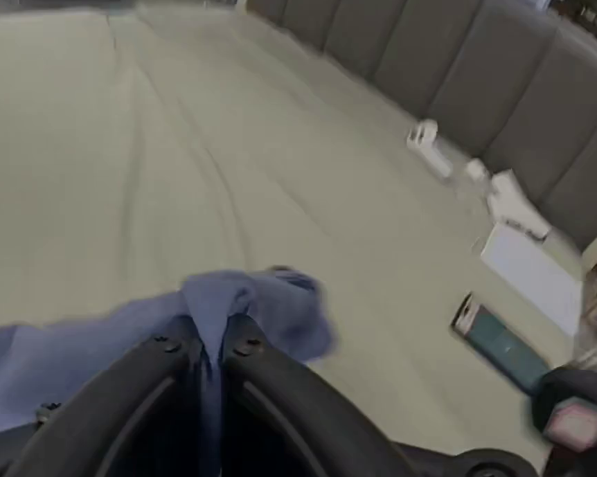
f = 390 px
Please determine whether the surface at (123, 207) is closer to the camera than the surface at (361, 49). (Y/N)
Y.
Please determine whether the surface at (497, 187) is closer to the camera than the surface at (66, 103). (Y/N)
N.
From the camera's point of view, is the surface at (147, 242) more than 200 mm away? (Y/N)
Y.
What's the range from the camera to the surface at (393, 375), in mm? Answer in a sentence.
From where the picture was taken, the surface at (393, 375) is about 382 mm away.
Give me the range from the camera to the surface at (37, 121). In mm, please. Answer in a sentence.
From the lens, the surface at (37, 121) is about 412 mm away.
